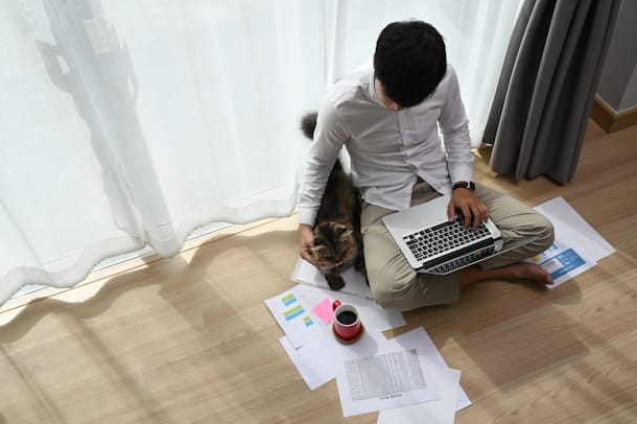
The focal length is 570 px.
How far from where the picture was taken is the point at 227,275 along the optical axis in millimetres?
1890

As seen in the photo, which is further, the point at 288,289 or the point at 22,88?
the point at 288,289

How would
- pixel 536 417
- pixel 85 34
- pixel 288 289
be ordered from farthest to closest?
pixel 288 289, pixel 536 417, pixel 85 34

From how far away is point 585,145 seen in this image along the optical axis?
2.23 meters

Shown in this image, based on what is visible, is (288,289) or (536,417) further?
(288,289)

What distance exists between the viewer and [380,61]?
4.30 feet

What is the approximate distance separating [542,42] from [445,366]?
1.05 metres

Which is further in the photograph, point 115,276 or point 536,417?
point 115,276

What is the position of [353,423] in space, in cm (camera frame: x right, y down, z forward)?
(10, 58, 156)

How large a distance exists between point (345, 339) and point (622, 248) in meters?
1.00

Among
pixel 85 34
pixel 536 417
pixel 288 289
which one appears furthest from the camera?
pixel 288 289

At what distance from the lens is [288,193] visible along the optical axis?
1.97 meters

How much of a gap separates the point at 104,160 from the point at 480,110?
1329 mm

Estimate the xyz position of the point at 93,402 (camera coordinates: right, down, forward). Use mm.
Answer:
(-648, 549, 1626)

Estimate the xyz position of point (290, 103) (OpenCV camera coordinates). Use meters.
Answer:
(-0.08, -0.33, 1.72)

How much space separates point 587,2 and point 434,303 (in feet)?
3.18

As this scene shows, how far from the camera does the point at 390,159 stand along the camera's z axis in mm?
1707

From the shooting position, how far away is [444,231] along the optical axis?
166 centimetres

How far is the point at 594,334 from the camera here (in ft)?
5.62

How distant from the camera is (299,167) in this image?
1911 millimetres

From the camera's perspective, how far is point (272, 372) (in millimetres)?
1665

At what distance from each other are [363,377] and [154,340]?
65cm

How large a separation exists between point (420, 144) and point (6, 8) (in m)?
1.12
